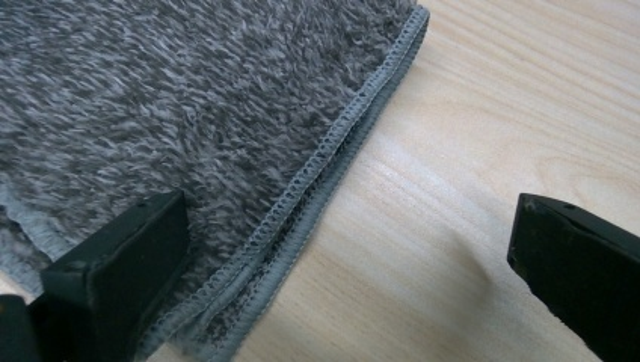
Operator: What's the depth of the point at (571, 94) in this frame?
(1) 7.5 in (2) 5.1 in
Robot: (2)
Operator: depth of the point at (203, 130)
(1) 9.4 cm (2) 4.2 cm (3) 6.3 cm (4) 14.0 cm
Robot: (1)
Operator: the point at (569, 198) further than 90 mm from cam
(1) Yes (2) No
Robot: (1)
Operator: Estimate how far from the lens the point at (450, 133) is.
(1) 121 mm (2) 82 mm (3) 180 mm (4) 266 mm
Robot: (1)
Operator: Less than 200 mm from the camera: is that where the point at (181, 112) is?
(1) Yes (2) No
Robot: (1)
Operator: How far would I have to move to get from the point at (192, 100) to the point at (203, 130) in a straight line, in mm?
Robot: 11 mm
